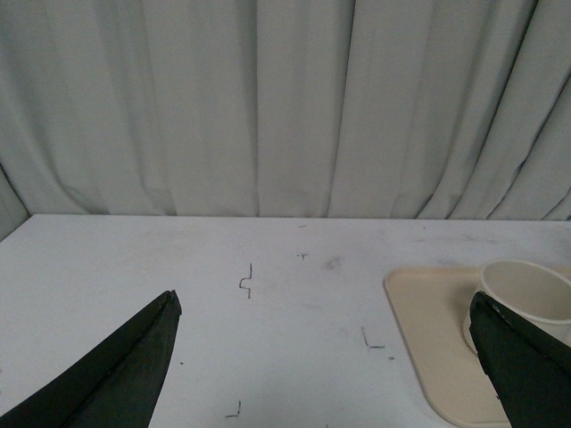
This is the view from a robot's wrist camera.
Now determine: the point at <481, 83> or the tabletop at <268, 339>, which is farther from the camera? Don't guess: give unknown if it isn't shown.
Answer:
the point at <481, 83>
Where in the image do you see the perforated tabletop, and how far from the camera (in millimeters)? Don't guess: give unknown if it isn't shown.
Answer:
unknown
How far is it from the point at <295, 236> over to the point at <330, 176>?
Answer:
111 mm
